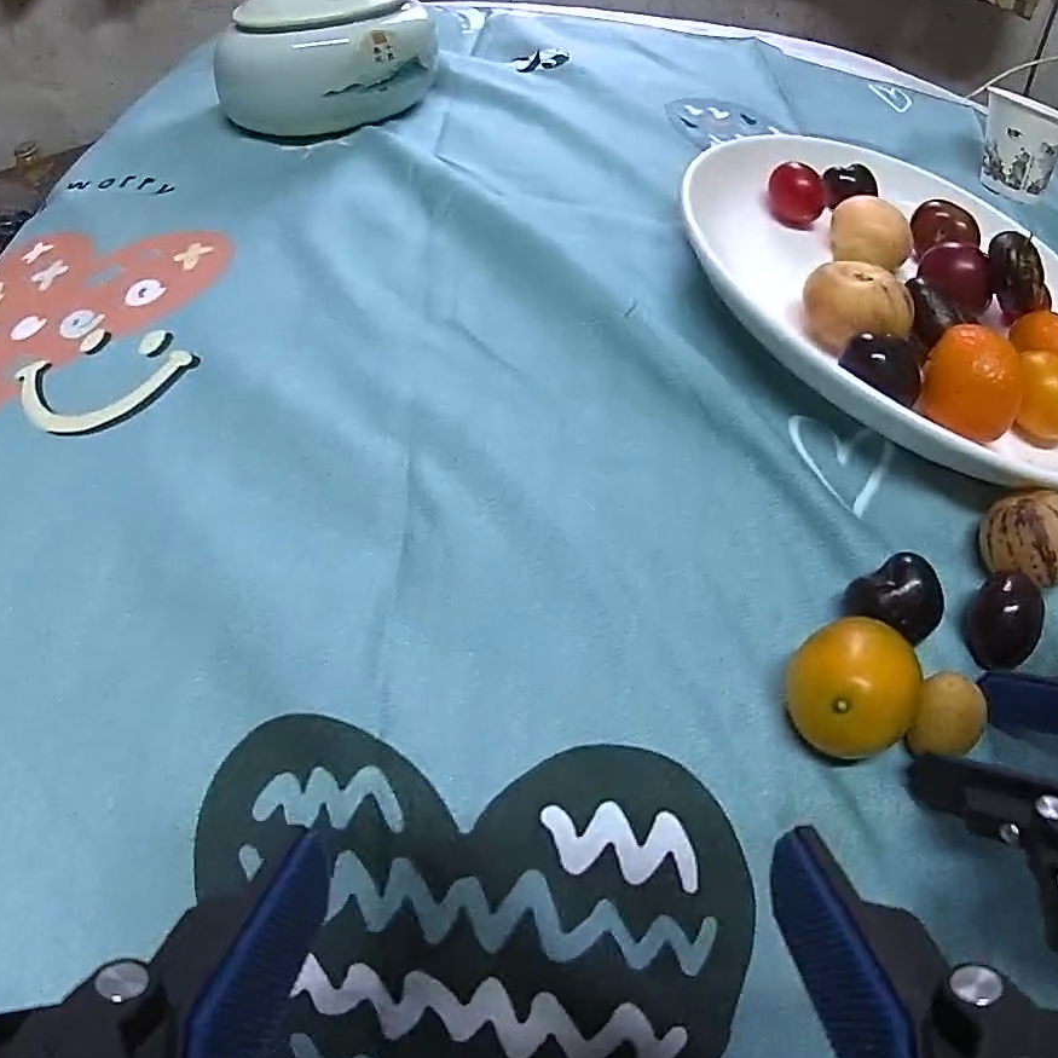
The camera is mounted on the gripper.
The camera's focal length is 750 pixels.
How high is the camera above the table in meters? 0.183
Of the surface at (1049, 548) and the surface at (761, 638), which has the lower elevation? surface at (761, 638)
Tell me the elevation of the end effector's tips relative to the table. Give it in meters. 0.052
